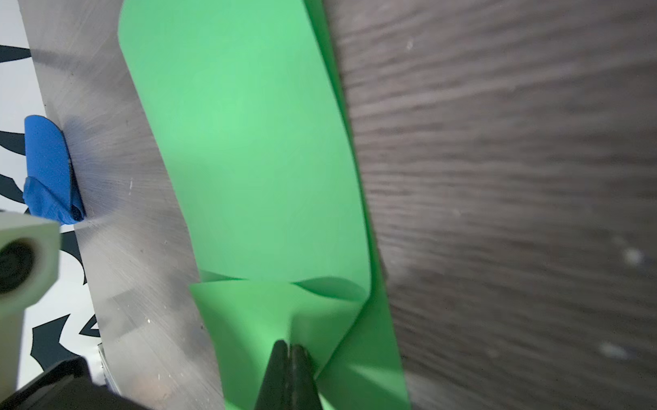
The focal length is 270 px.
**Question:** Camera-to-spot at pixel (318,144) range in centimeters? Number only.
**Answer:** 6.9

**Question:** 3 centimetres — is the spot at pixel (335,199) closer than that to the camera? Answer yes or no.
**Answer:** no

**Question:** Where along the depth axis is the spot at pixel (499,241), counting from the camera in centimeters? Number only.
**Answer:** 5.2

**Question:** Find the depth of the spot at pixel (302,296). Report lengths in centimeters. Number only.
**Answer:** 8.4

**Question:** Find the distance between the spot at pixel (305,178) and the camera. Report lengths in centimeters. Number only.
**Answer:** 7.4

